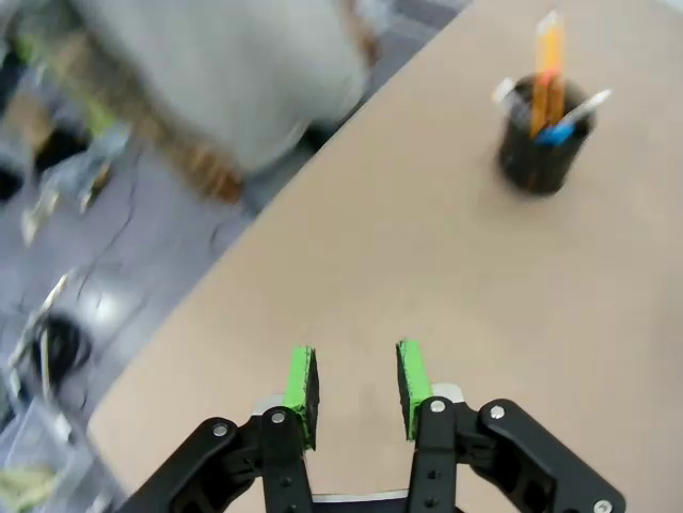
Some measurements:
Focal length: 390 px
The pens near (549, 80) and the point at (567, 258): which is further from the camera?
the point at (567, 258)

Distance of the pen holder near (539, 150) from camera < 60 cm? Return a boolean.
true

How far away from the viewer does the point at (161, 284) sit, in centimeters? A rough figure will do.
around 144 cm

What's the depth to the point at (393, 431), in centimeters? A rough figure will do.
around 32 cm

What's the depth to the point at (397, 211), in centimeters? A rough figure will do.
around 38 cm

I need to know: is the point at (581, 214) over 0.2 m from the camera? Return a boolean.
true

